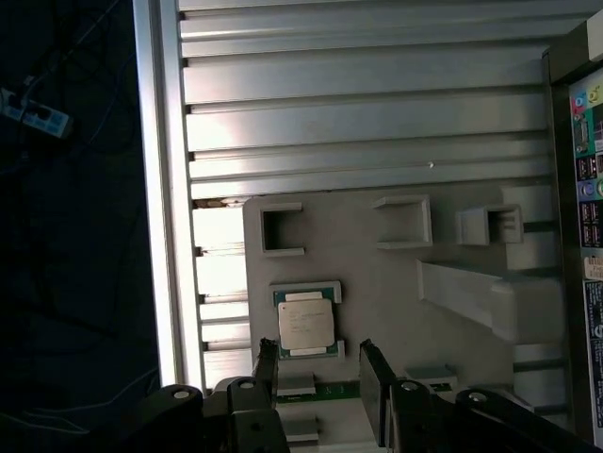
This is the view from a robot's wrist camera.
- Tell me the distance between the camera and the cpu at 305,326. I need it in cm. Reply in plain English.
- Its depth is about 29.2 cm.
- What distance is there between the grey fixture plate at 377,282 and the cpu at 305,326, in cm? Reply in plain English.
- roughly 6.9 cm
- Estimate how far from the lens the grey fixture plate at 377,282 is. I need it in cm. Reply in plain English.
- 30.8 cm or so.
